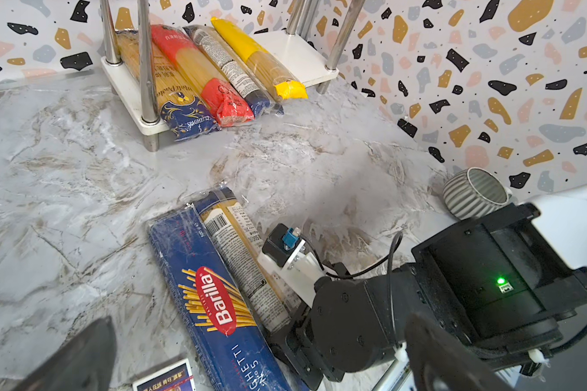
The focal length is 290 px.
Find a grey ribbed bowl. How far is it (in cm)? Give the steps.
Position in the image: (476, 194)
Edges: (446, 206), (498, 181)
Size in pixels = sqrt((498 - 446)^2 + (206 - 181)^2) = 58 px
Actual size: about 11.4 cm
Distance = focal length * actual size / size in pixels = 290 * 11.4 / 58 = 57.0 cm
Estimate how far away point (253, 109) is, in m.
0.523
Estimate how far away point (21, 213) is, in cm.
40.6
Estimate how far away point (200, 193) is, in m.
0.495
